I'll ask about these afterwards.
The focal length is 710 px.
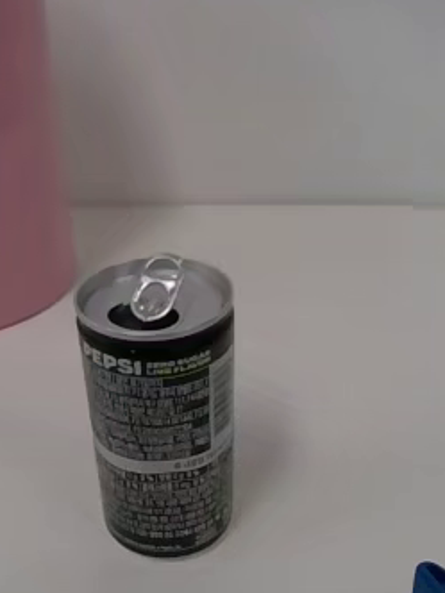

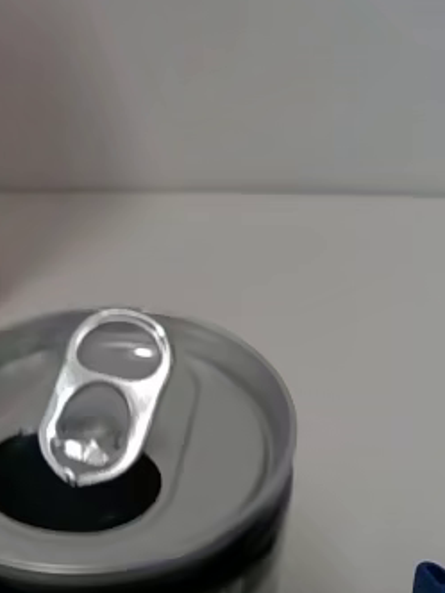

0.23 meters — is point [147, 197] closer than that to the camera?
no
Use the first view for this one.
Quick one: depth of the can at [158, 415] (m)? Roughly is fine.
Maybe 0.22 meters.
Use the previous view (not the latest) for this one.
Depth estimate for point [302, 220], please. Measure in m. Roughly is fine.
0.53 meters, roughly.
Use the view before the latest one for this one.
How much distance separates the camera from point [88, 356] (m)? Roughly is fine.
0.22 meters from the camera.
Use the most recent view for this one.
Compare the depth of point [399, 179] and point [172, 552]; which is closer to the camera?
The nearer one is point [172, 552].
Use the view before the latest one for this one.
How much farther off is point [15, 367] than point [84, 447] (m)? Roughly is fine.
By about 0.06 meters.
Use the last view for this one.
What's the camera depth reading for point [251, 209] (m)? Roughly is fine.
It's 0.39 meters away.
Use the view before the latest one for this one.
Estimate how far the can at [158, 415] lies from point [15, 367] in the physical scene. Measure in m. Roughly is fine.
About 0.17 meters, straight-line.
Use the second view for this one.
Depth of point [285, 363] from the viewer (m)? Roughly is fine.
Roughly 0.27 meters.
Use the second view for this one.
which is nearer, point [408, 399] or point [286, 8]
Point [408, 399] is nearer.
